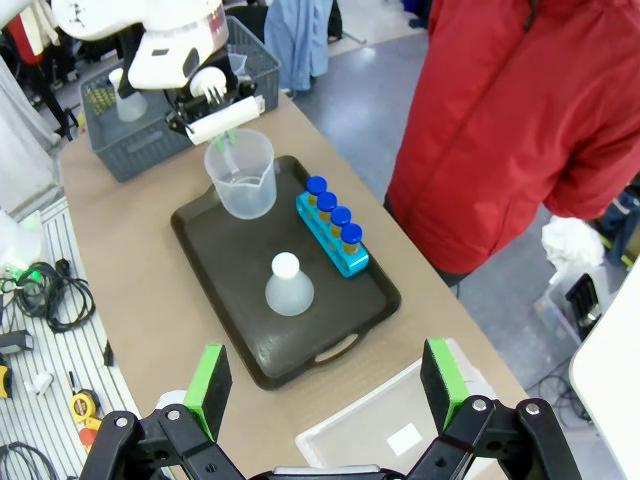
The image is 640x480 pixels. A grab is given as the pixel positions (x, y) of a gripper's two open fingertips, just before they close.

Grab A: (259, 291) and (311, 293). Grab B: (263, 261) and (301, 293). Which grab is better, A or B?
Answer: B

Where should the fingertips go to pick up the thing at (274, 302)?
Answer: [[260, 276], [312, 278]]

